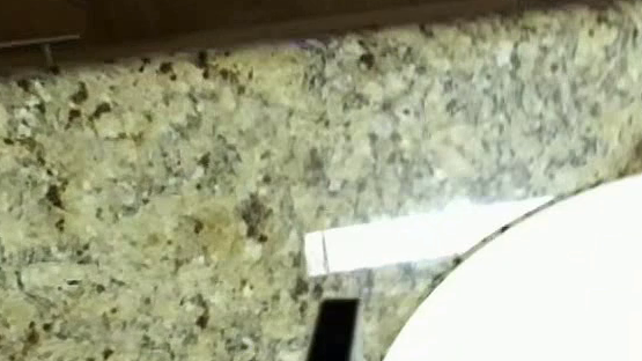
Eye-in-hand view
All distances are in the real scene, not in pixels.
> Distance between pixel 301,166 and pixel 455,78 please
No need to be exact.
Around 9 centimetres, point to point.
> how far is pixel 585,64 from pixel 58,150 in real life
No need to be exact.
It's about 28 centimetres.
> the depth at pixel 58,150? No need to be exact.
Pixel 58,150 sits about 46 centimetres away.
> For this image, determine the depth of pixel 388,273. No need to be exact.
About 47 centimetres from the camera.
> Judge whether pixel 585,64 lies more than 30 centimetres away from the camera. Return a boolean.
true
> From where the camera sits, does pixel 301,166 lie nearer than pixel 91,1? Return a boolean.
true
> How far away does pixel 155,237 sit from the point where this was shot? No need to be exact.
The camera is 47 centimetres from pixel 155,237.
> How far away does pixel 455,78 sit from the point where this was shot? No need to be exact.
Roughly 44 centimetres from the viewpoint.
